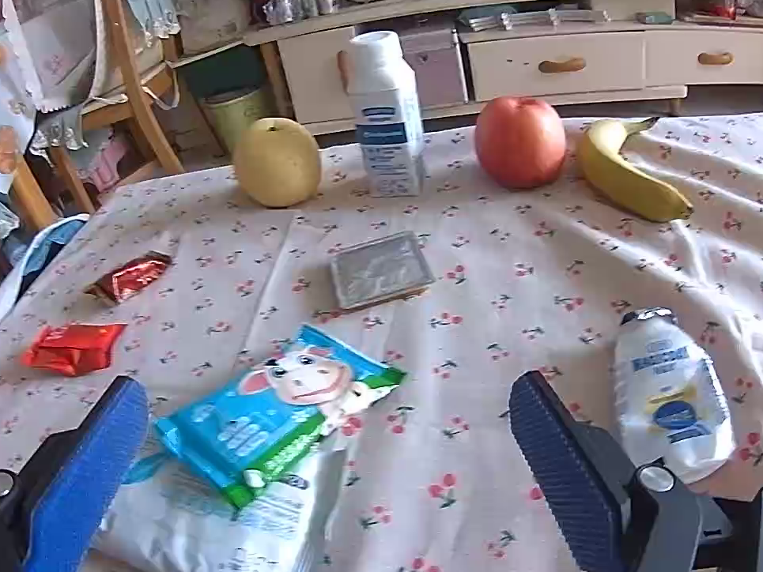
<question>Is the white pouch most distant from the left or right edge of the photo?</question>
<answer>right</answer>
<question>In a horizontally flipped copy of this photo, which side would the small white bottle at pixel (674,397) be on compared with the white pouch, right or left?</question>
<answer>left</answer>
